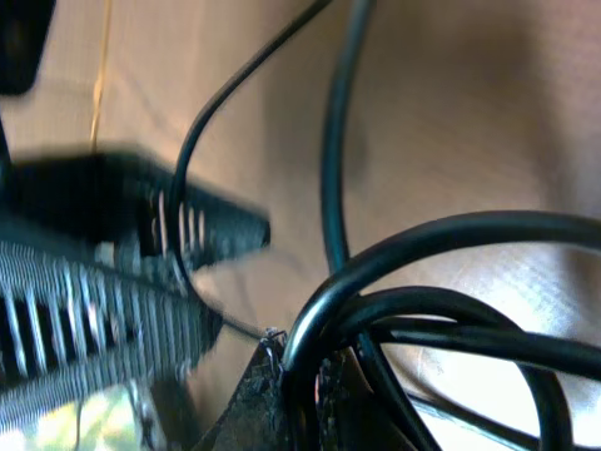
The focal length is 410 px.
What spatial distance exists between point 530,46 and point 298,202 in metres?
0.128

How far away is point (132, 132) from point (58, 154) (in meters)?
0.376

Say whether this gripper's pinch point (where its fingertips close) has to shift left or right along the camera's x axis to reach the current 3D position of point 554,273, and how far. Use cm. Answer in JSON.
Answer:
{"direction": "right", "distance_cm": 7.7}

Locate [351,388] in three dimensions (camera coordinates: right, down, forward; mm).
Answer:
(9, 29, 72)

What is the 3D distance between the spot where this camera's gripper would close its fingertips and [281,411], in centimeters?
2.9

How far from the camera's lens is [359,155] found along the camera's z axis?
185mm

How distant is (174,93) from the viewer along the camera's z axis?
37.6 cm

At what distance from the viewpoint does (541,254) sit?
122 mm

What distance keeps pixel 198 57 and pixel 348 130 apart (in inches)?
7.91

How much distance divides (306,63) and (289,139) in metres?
0.041

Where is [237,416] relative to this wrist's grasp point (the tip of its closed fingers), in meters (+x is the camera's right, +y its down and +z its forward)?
(-0.008, -0.004, -0.030)

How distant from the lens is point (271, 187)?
24.5cm

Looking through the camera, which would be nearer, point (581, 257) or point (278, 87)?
point (581, 257)

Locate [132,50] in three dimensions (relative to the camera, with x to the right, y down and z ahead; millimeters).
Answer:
(-209, -217, 496)

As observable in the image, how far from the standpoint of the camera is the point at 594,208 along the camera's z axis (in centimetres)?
11.3

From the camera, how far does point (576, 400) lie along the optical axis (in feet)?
0.382

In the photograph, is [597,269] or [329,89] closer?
[597,269]

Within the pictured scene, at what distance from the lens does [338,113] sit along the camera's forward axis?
19.6cm

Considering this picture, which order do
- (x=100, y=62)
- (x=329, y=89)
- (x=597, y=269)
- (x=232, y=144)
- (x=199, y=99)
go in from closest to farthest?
(x=597, y=269) → (x=329, y=89) → (x=232, y=144) → (x=199, y=99) → (x=100, y=62)

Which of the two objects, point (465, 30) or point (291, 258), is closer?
point (465, 30)

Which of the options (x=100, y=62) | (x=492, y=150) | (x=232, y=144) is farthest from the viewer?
(x=100, y=62)

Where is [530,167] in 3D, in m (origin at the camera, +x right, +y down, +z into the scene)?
(0.071, -0.018, 0.126)

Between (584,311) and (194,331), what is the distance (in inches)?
4.17

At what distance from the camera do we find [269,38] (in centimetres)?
24.5

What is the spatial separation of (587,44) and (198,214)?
0.463 ft

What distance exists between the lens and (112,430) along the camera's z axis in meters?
0.355

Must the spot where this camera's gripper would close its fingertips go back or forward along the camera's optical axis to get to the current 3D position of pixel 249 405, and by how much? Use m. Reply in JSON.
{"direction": "back", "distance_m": 0.027}
